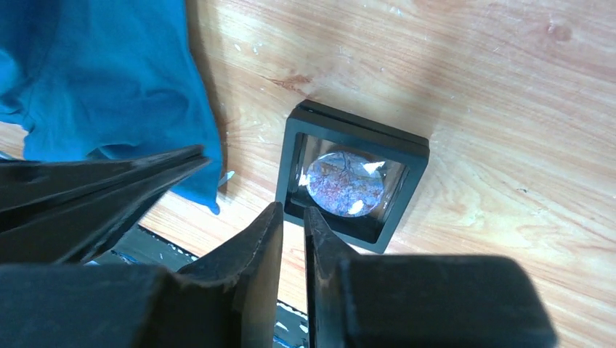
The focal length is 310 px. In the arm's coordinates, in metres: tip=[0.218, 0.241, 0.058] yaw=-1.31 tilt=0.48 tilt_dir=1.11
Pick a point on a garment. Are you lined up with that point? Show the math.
Garment: at (103, 90)
Spot straight below the gripper: (315, 176)
Gap right in the image ≈ -0.147 m
Gap up in the image ≈ 0.035 m
Image right, in the arm's axes = (cos(yaw), sin(yaw)) = (cos(-1.31), sin(-1.31)) = (0.258, -0.966)
Image up, in the arm's axes = (-sin(yaw), cos(yaw)) = (0.966, 0.258)
Move = gap right × image right + gap up × image up = -0.147 × (0.258, -0.966) + 0.035 × (0.966, 0.258) = (-0.004, 0.151) m
New position = tip + move = (0.218, 0.241) + (-0.004, 0.151) = (0.214, 0.392) m
Distance to move = √((-0.004)² + 0.151²) = 0.151 m
Lined up (within 0.02 m)? 0.151 ≥ 0.02, so no
